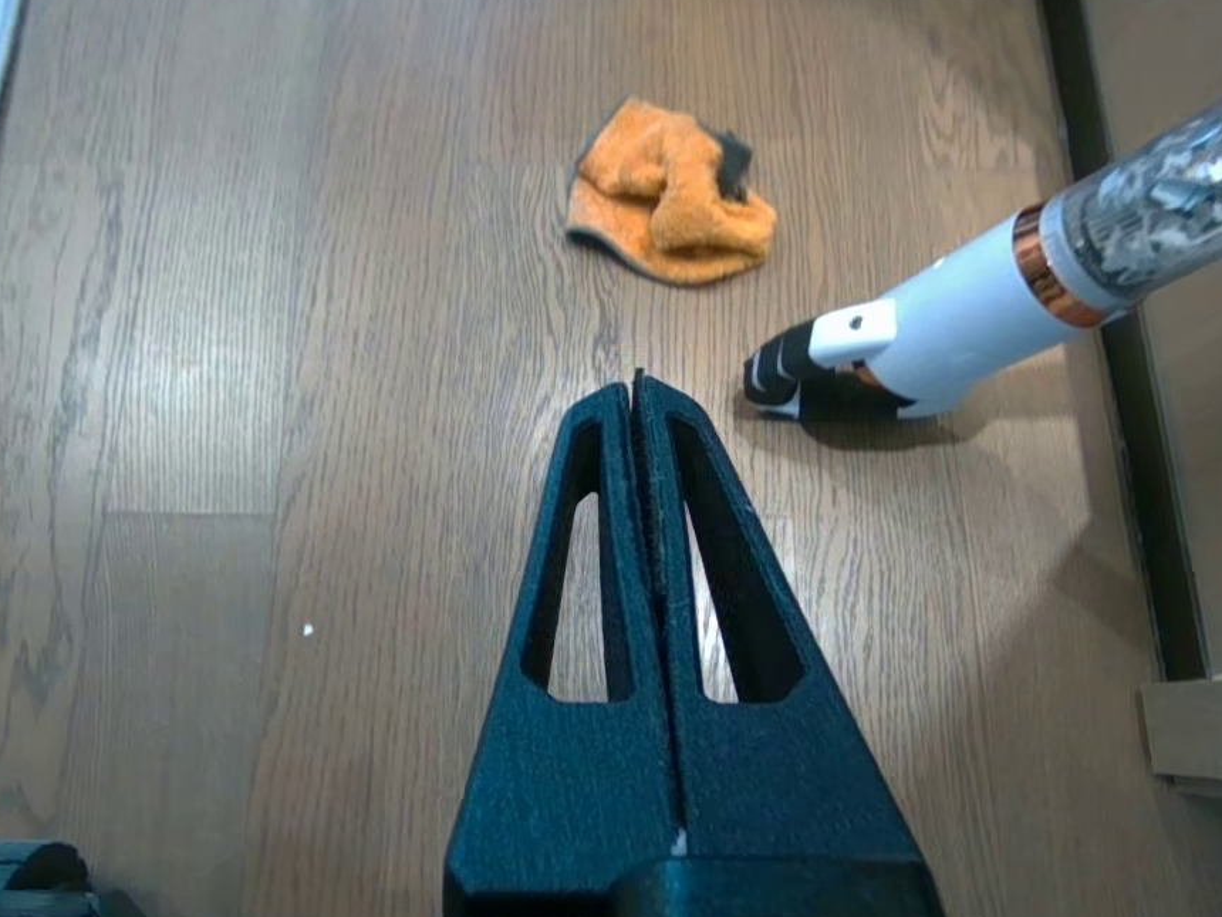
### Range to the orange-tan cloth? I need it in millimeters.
710

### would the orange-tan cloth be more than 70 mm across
yes

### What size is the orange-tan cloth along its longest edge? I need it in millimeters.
170

